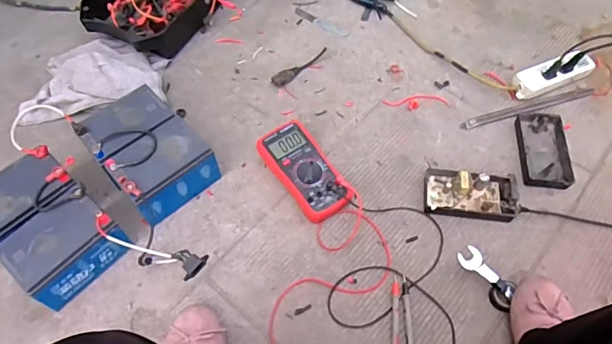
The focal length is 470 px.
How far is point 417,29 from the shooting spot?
1.03 m

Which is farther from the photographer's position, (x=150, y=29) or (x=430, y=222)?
(x=150, y=29)

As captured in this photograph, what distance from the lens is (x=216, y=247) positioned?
781 millimetres

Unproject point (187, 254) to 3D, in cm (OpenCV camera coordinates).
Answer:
(-17.9, 12.4, 70.2)

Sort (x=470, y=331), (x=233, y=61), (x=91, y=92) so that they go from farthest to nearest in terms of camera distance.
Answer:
(x=233, y=61) > (x=91, y=92) > (x=470, y=331)

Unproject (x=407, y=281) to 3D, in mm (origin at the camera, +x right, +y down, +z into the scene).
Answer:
(162, 174, 738)

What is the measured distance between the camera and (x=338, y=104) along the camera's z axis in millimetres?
938

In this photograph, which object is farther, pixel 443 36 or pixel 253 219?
pixel 443 36

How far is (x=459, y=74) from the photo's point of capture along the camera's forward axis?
0.96 m

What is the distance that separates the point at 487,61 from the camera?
38.87 inches

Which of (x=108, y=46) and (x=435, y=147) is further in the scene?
(x=108, y=46)

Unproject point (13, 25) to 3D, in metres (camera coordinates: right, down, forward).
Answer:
(-0.669, -0.335, 1.063)

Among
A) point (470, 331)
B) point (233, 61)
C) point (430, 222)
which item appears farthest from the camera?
point (233, 61)

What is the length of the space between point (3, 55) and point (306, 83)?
0.67m

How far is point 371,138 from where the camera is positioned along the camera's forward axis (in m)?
0.90

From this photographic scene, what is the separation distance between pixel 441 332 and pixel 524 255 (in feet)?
0.64

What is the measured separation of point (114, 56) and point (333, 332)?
0.68 m

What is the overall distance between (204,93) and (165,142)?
21.3cm

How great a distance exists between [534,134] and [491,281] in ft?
1.09

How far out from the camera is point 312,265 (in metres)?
0.76

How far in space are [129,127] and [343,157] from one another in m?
0.38

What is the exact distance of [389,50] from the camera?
3.318ft

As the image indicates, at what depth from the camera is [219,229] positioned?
2.622 feet
